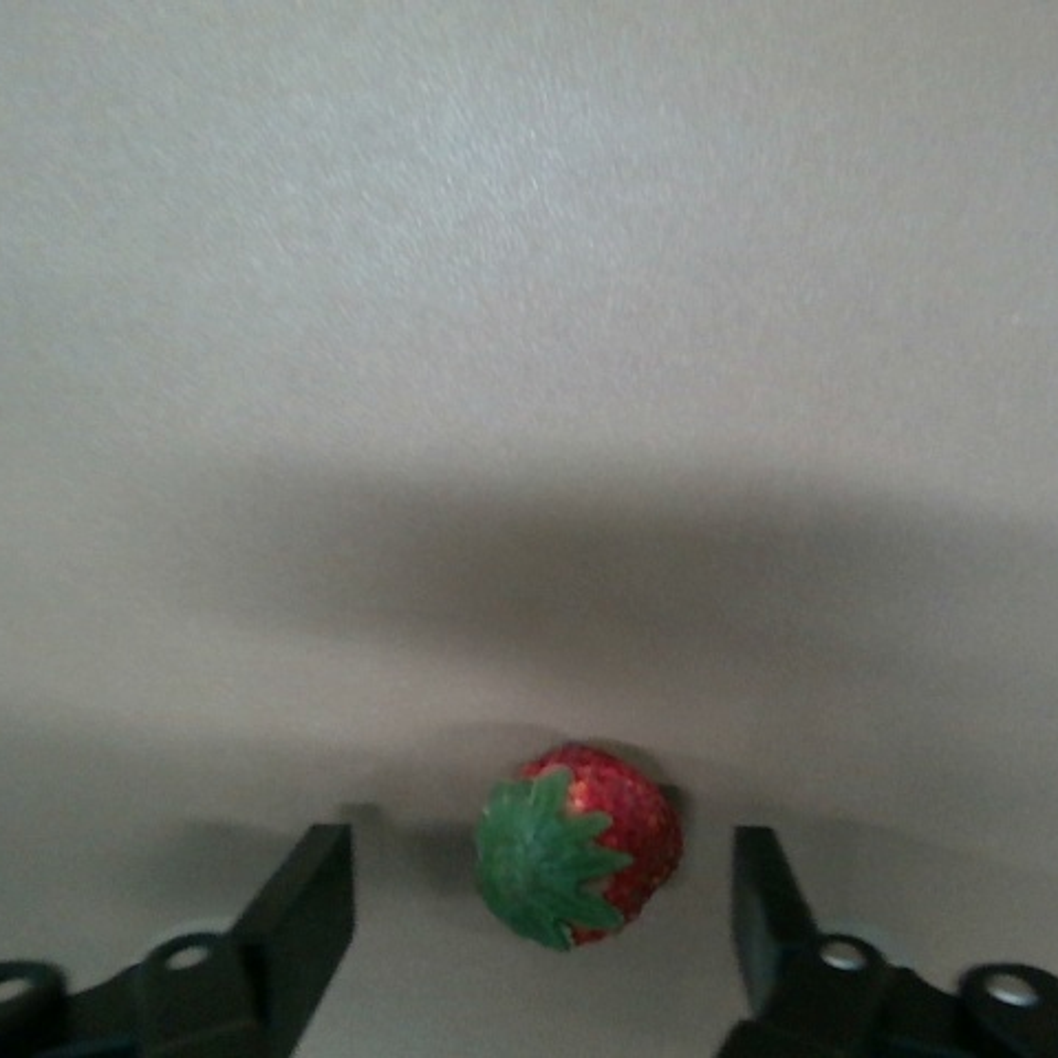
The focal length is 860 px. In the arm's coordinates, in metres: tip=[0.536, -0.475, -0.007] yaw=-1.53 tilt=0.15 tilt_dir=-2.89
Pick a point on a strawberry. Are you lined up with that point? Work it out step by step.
Strawberry: at (576, 845)
Spot straight below the gripper: (541, 861)
Offset right in the picture ≈ 0.007 m
Offset up in the picture ≈ 0.020 m
Picture right, in the arm's axes = (cos(yaw), sin(yaw)) = (cos(-1.53), sin(-1.53)) = (0.041, -0.999)
Picture up, in the arm's axes = (-sin(yaw), cos(yaw)) = (0.999, 0.041)
Move = offset right · picture right + offset up · picture up = 0.007 · (0.041, -0.999) + 0.020 · (0.999, 0.041) = (0.020, -0.006) m
Target = tip + move = (0.536, -0.475) + (0.020, -0.006) = (0.556, -0.481) m
Distance to move = √(0.020² + (-0.006)²) = 0.021 m
Lined up (within 0.02 m)? 0.021 ≥ 0.02, so no
